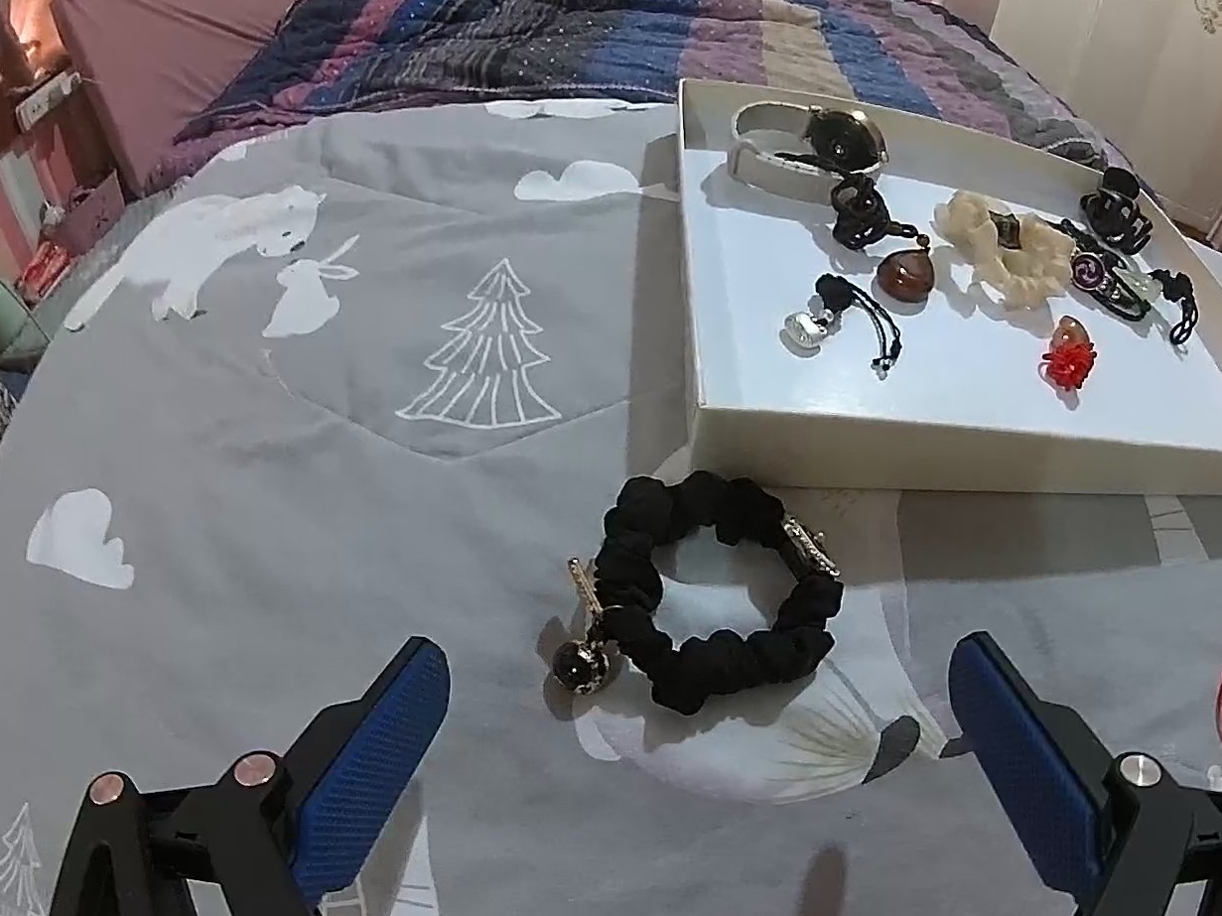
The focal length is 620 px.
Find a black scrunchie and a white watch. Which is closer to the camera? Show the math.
Black scrunchie: at (653, 512), depth: about 15.2 cm
White watch: at (769, 163), depth: about 25.7 cm
Comparison: 15.2 < 25.7
Closer: black scrunchie
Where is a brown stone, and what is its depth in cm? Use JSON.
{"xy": [906, 275], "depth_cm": 23.3}
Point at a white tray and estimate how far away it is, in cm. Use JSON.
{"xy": [1001, 441], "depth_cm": 16.1}
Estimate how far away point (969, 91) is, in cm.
106.1
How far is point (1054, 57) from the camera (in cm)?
166.0
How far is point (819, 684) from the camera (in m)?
0.148
